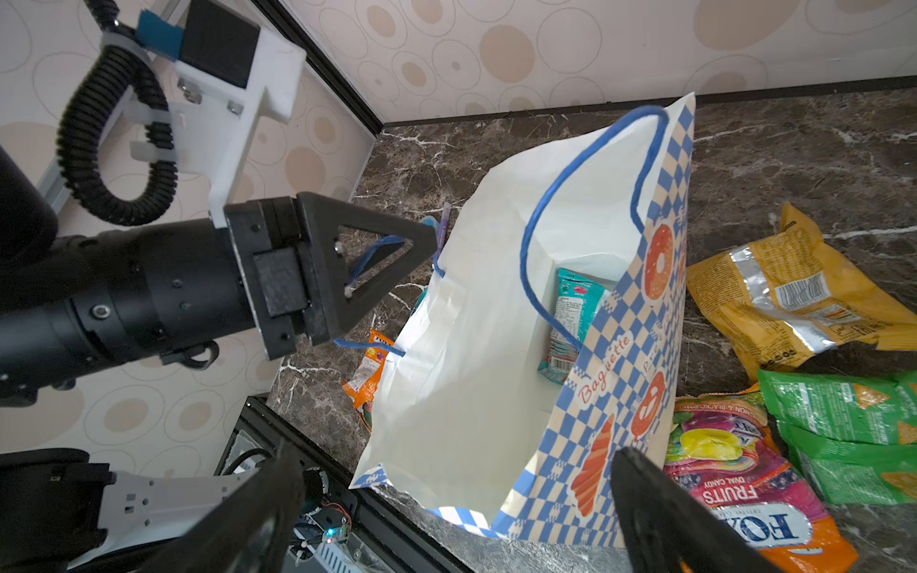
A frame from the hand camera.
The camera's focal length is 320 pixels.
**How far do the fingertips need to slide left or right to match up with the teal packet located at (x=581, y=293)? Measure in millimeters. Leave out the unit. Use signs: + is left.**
-170

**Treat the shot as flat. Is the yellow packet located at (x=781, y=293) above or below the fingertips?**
Above.

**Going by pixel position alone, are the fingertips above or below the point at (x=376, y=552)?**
Above.

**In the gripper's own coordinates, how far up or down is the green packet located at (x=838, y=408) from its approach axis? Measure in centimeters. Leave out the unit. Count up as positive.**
-13.3

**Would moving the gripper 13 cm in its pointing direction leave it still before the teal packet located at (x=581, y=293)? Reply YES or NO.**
YES.

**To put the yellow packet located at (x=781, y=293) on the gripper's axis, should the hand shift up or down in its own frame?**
down

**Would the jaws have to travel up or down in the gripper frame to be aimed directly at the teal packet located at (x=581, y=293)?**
down

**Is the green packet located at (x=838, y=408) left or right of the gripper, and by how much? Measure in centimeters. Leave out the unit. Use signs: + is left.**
-34.0

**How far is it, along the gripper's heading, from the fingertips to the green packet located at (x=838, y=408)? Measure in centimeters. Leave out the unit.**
14.1

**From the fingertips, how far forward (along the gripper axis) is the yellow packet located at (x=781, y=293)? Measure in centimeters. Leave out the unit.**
23.1

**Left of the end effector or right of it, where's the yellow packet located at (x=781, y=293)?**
right

